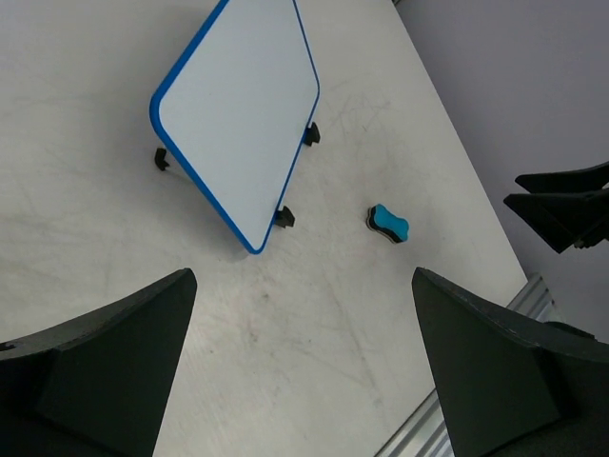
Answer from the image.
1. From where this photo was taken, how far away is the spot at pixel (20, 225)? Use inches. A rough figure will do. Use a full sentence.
From the viewpoint of this photo, the spot at pixel (20, 225) is 13 in away.
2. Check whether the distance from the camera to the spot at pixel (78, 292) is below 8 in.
no
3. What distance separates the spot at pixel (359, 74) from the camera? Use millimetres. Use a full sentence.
The spot at pixel (359, 74) is at a depth of 675 mm.
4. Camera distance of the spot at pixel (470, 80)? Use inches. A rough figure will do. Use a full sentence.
The spot at pixel (470, 80) has a depth from the camera of 32 in.
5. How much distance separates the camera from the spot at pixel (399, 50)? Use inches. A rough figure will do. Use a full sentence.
The distance from the camera to the spot at pixel (399, 50) is 31 in.
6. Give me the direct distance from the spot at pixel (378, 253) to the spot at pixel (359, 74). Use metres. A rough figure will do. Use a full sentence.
The spot at pixel (378, 253) and the spot at pixel (359, 74) sit about 0.34 m from each other.
